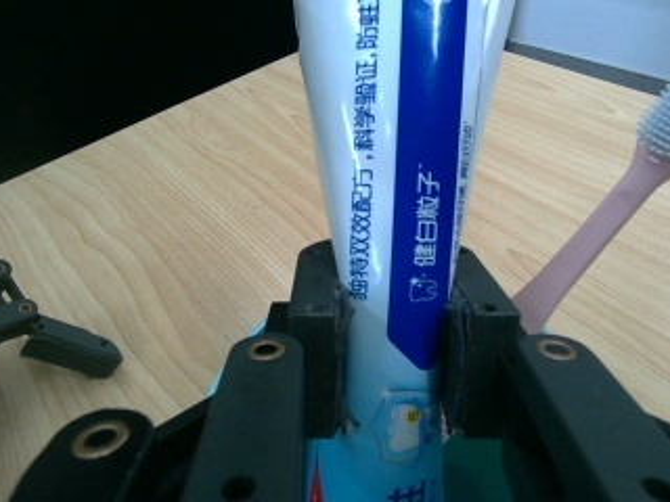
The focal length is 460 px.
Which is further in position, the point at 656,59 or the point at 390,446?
the point at 656,59

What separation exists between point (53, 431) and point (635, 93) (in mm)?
439

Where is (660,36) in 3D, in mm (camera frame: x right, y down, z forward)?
(921, -607, 1260)

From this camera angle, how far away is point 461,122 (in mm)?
69

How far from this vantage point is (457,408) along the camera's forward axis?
0.08m

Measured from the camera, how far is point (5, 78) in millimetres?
607

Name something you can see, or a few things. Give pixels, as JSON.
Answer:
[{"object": "pink toothbrush", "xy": [633, 189]}]

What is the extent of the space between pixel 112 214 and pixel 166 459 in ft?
0.97

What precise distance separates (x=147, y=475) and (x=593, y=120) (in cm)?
36.7

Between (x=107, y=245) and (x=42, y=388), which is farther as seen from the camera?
(x=107, y=245)

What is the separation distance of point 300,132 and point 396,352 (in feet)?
1.00

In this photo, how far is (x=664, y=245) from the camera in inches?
9.51

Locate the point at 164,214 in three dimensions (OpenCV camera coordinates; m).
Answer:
(-0.116, -0.025, 0.311)

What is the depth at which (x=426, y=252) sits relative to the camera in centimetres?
7.5

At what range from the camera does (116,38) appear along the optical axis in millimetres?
650

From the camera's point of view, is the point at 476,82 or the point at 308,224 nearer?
the point at 476,82

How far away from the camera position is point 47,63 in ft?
2.04

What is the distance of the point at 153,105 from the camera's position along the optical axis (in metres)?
0.73
